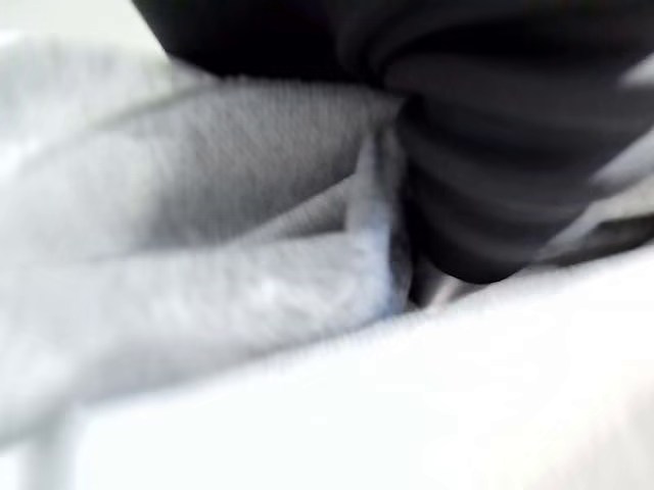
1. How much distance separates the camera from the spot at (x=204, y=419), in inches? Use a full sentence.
The spot at (x=204, y=419) lies at roughly 4.4 in from the camera.
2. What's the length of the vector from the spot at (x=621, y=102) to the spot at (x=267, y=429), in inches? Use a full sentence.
The real-world distance between the spot at (x=621, y=102) and the spot at (x=267, y=429) is approximately 5.1 in.
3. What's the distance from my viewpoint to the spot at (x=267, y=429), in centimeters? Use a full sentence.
From where the picture was taken, the spot at (x=267, y=429) is about 9.8 cm away.
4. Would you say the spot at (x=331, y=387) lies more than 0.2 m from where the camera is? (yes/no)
no
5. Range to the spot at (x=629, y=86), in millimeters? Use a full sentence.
Along the camera's viewing axis, the spot at (x=629, y=86) is 87 mm out.
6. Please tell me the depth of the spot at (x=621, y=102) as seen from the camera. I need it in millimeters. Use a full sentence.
The spot at (x=621, y=102) is at a depth of 77 mm.
